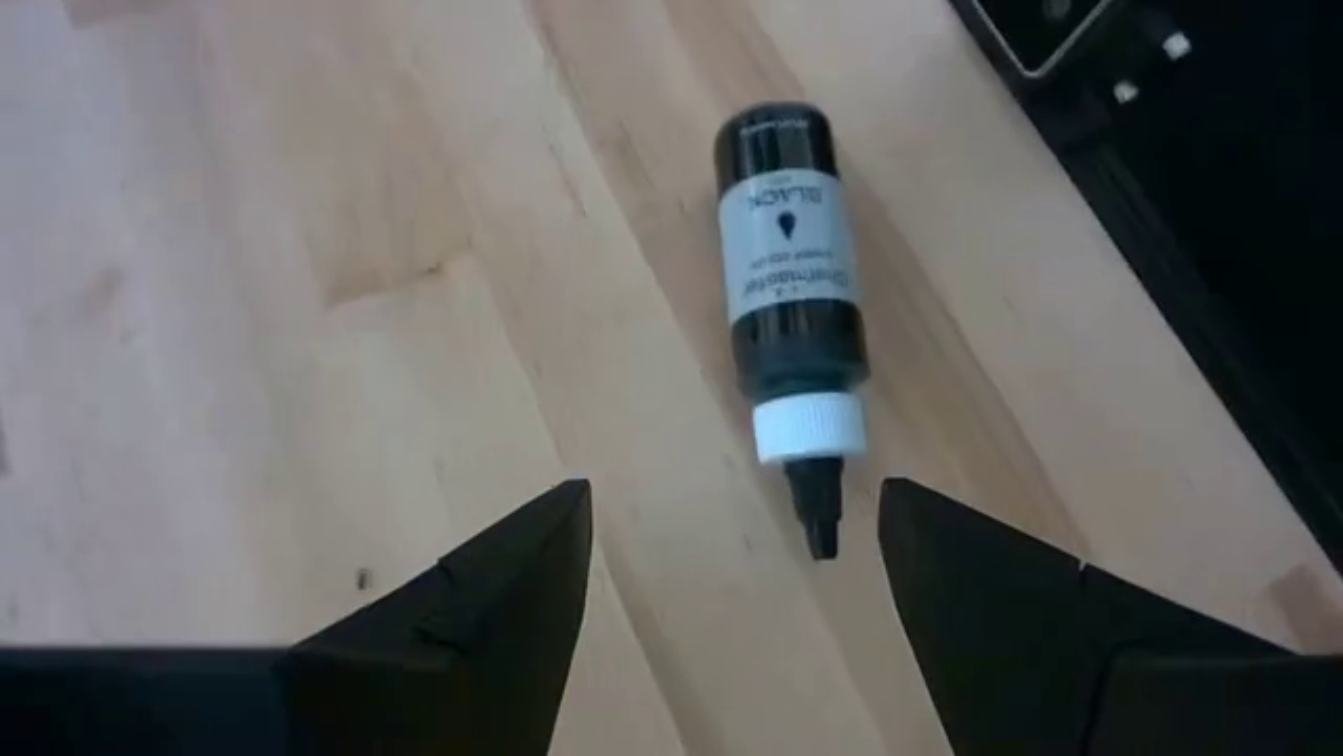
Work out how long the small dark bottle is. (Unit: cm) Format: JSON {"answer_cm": 12.0}
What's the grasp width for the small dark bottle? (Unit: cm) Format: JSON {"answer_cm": 3.2}
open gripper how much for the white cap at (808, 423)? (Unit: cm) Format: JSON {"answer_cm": 1.5}
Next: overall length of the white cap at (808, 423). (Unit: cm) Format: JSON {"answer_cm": 2.7}
